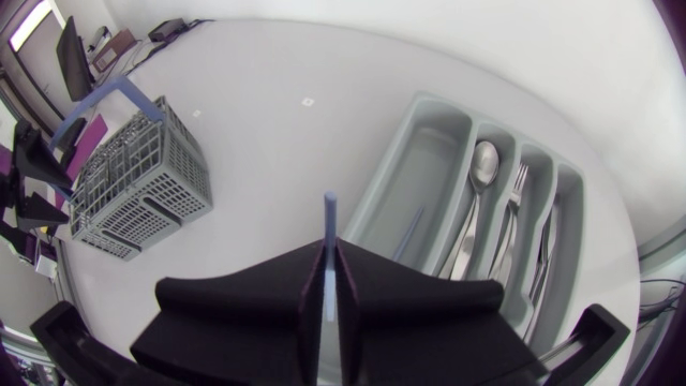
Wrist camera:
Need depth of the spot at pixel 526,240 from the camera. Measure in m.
0.221
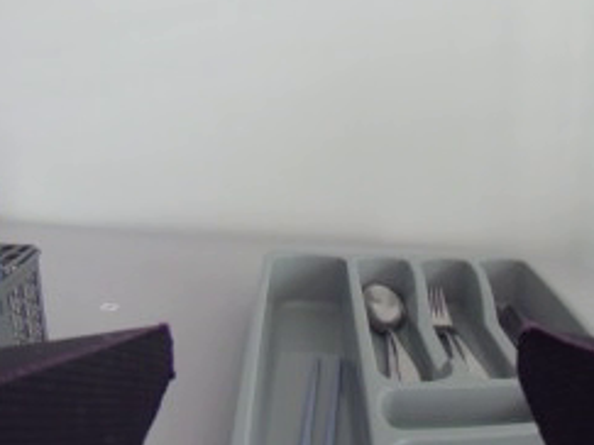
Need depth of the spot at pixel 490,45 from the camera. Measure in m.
0.733
